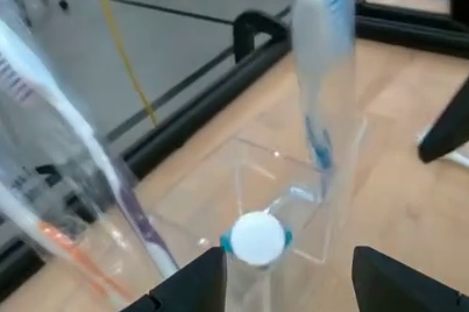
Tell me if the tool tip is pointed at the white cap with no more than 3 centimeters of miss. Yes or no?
Yes.

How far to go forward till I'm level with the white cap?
4.4 centimeters.

